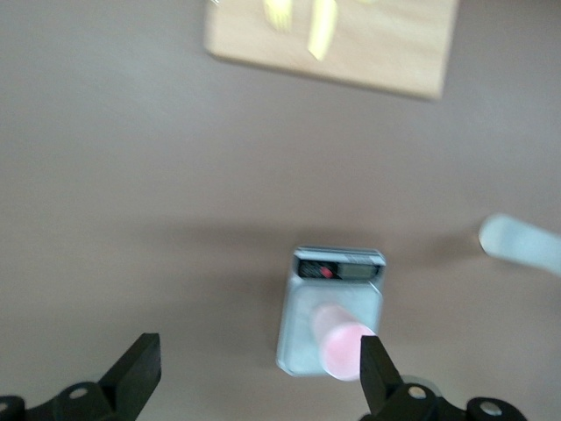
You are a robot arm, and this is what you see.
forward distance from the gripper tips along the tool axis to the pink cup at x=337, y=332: 25 cm.
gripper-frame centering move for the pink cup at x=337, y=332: 8 cm to the right, 11 cm down.
